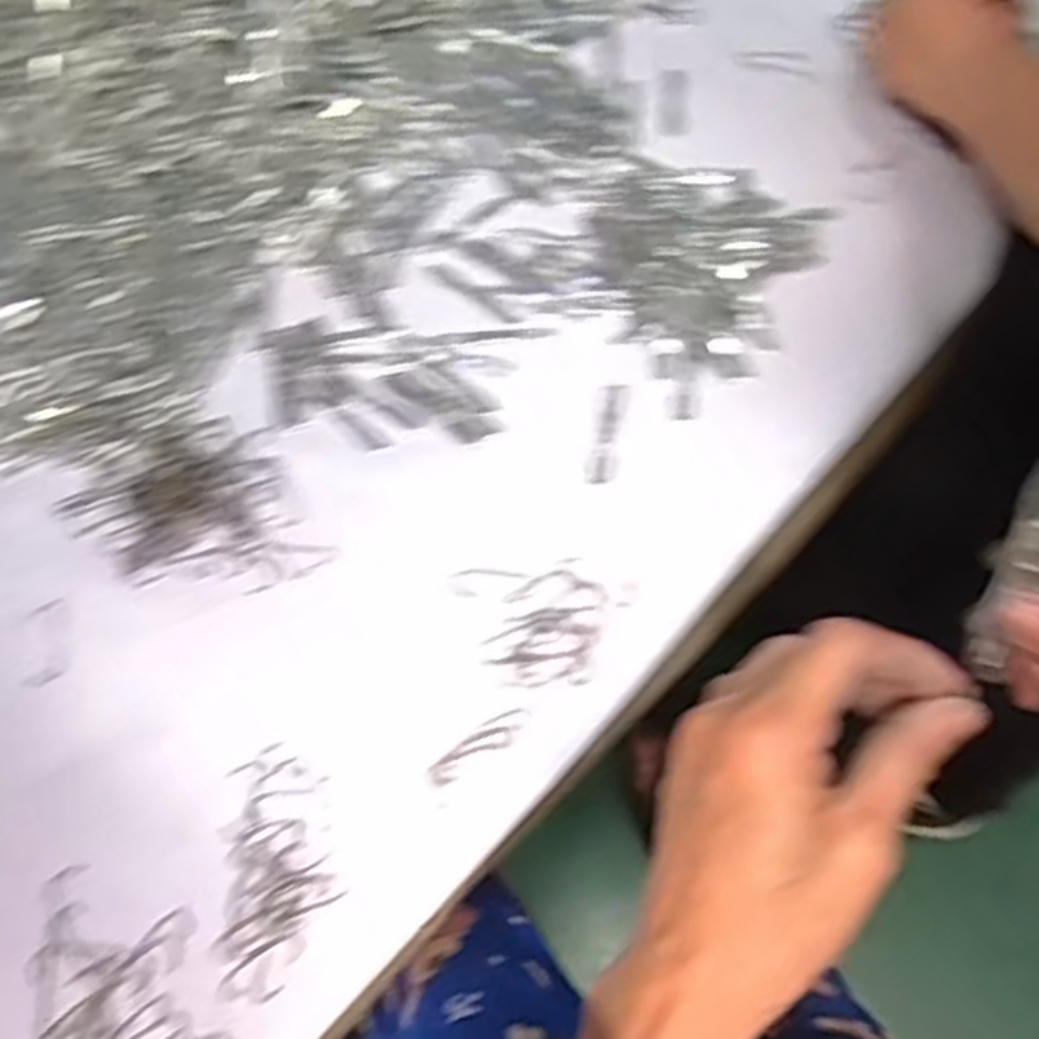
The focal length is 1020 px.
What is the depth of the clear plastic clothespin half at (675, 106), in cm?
71.0
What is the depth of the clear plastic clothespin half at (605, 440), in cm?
56.7
